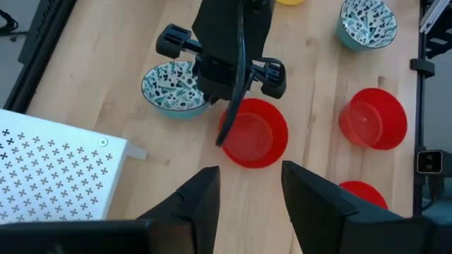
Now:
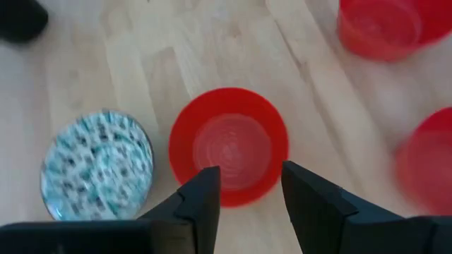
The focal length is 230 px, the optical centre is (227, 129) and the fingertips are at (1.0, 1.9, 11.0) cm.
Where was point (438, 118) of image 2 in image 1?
[356, 185]
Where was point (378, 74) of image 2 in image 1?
[344, 146]
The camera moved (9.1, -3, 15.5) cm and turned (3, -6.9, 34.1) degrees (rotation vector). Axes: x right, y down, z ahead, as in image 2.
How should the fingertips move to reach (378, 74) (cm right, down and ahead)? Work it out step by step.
Match in image 1: (344, 146)
Lens distortion: small
Corrected for the turn = (344, 146) rotated by (-3, 6.9, -34.1) degrees = (371, 77)
Parallax in x = 371 - 378 = -7 px, too small to triangulate
Estimated depth ≈ 27.0 cm
Right of the camera ≈ 17.9 cm
Down from the camera ≈ -6.5 cm
From the fingertips = (right, down, depth) - fingertips = (17.9, -6.5, 27.0) - (1.0, 1.9, 11.0) = (16.9, -8.4, 16.0) cm
Between the fingers? no
